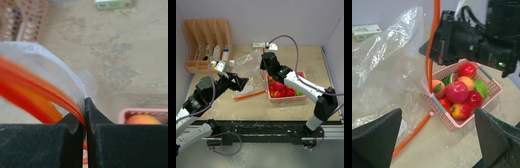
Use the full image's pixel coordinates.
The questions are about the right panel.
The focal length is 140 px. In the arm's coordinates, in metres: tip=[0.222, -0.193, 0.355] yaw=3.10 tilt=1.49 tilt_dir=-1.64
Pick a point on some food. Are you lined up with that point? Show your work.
Food: pixel (456, 91)
Going straight down, the gripper lands at: (406, 162)
Offset right in the image: about 0.116 m
Offset up in the image: about 0.191 m
Image right, in the arm's axes = (cos(yaw), sin(yaw)) = (cos(3.10), sin(3.10)) = (-0.999, 0.042)
Image up, in the arm's axes = (-sin(yaw), cos(yaw)) = (-0.042, -0.999)
Move = offset right * image right + offset up * image up = 0.116 * (-0.999, 0.042) + 0.191 * (-0.042, -0.999) = (-0.124, -0.186) m
New position = tip + move = (0.222, -0.193) + (-0.124, -0.186) = (0.098, -0.379) m
Distance to move = sqrt((-0.124)^2 + (-0.186)^2) = 0.224 m
Lined up (within 0.02 m)? 0.224 >= 0.02, so no
